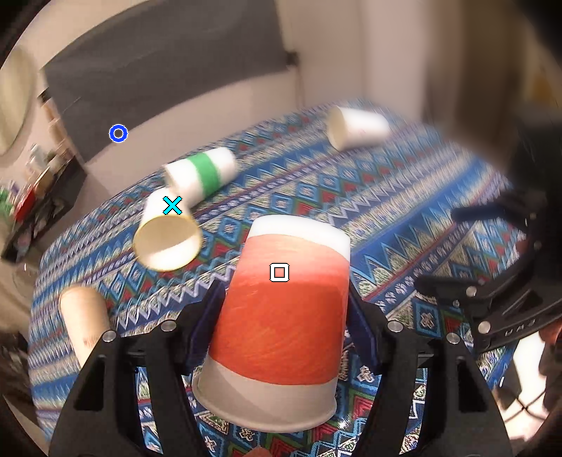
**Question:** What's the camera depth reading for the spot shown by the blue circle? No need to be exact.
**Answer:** 0.72 metres

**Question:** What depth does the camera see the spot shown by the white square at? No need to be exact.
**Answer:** 0.09 metres

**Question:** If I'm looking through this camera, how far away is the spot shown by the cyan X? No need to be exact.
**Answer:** 0.21 metres

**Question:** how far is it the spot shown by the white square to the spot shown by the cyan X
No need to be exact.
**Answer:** 0.17 metres

